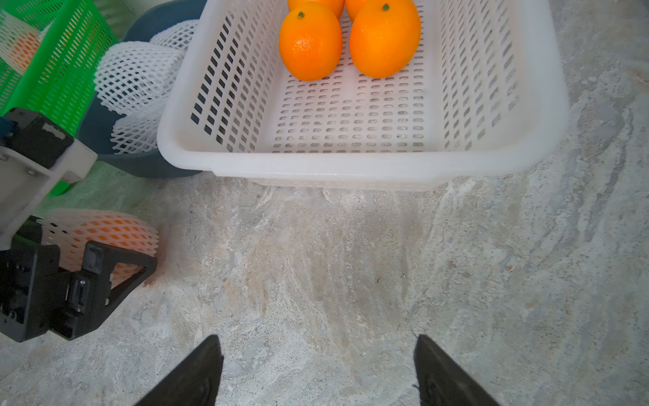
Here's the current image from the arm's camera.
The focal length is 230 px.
Relative to where the gripper currently aims, the orange at (x=386, y=28) lies 7.1 cm to the right and 14.2 cm up.
For the fingers to line up with the blue bin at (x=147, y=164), the hand should shift 19.5 cm to the left.
Right now, the white basket at (x=472, y=107) is 20.5 cm from the gripper tips.
The blue bin appears at a camera distance of 26.4 cm.
